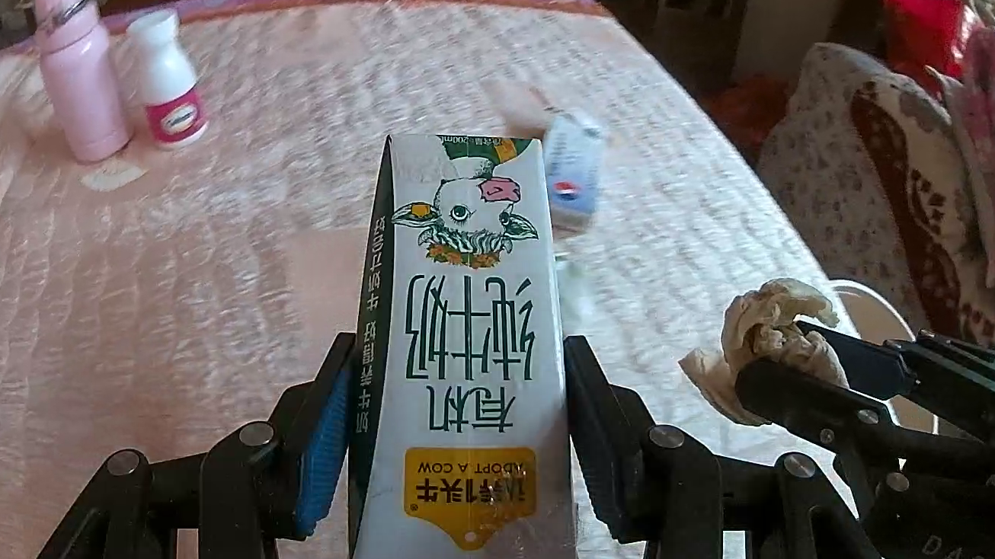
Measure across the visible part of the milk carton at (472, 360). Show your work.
True size ≈ 4.4 cm
Edges: (361, 360), (562, 360)
Size in pixels = 562 - 361 = 201 px
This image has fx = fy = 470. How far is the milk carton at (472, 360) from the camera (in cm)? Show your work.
Distance = focal length × true size / size in pixels = 470 × 4.4 / 201 = 10.3 cm
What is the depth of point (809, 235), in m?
0.800
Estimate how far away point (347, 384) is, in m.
0.101
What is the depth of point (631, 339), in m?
0.251
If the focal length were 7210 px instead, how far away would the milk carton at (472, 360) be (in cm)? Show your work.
Distance = focal length × true size / size in pixels = 7210 × 4.4 / 201 = 157.8 cm
